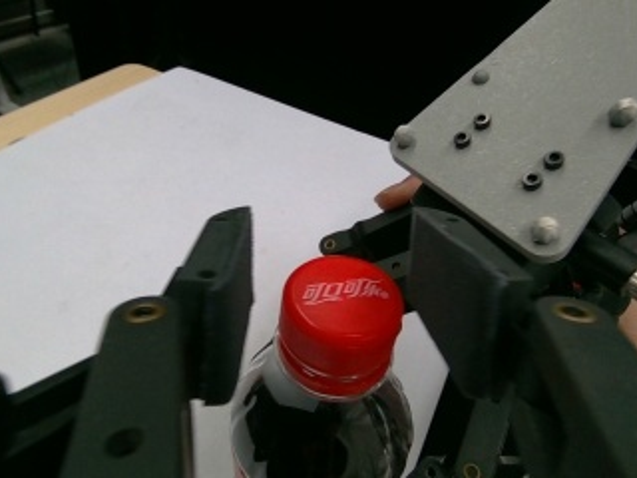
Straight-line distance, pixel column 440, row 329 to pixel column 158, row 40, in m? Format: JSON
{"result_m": 1.433}
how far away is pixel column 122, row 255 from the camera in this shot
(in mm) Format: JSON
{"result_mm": 369}
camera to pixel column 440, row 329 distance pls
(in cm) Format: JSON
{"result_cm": 9.9}
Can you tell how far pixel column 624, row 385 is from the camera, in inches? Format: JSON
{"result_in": 2.3}
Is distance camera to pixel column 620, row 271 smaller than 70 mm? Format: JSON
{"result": false}
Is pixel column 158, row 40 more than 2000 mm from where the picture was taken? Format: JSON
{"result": false}
